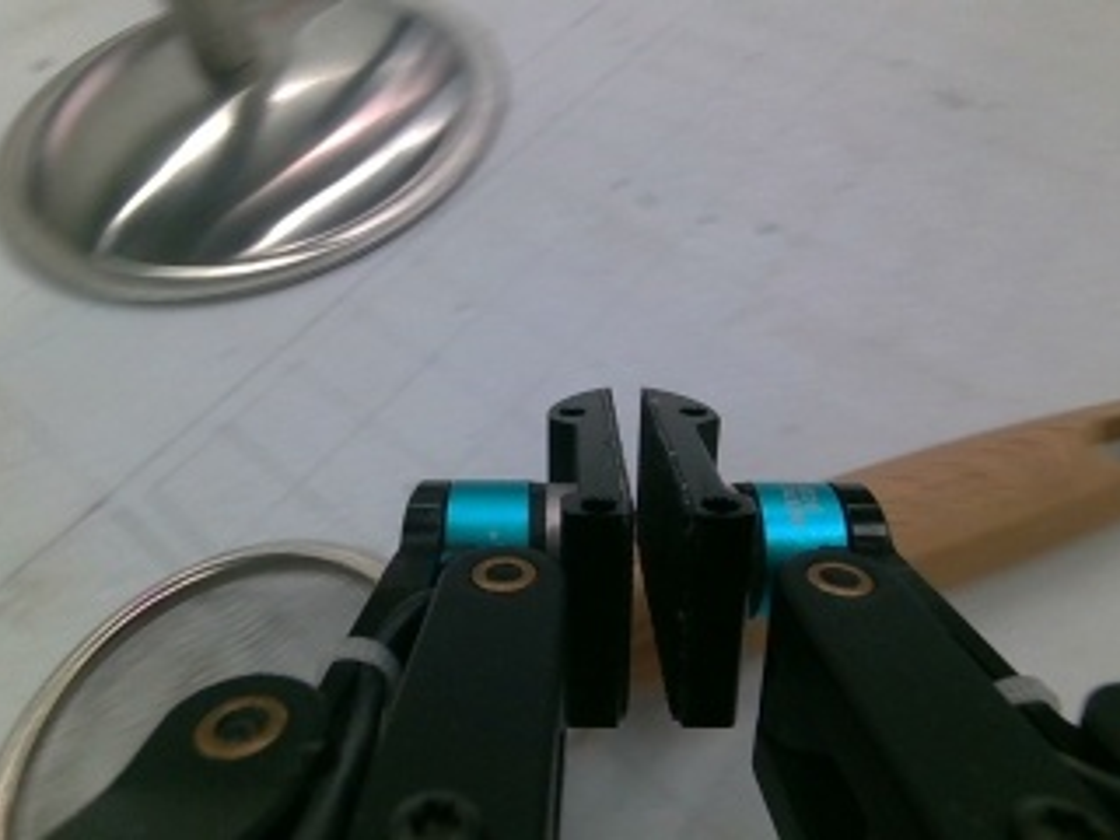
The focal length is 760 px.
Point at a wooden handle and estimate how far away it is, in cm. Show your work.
Location: (1009, 491)
Endpoints: (1025, 422), (1065, 542)
Size in the image = √((1065 - 1025)² + (542 - 422)²) = 126 px
Real size ≈ 2.1 cm
Depth = focal length × real size / size in the image = 760 × 2.1 / 126 = 12.7 cm
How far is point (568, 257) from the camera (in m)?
0.18
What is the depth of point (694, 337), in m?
0.17
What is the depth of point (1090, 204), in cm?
18.1
